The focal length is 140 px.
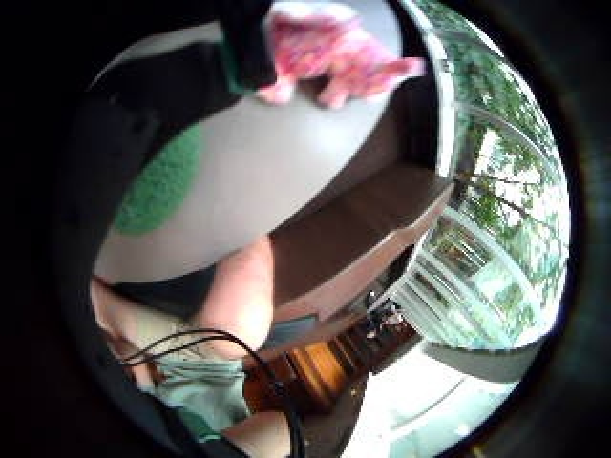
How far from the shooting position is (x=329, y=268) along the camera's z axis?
0.50 metres

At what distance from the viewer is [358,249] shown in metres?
0.51

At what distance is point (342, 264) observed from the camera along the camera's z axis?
490 mm

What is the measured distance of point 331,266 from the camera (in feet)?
1.65
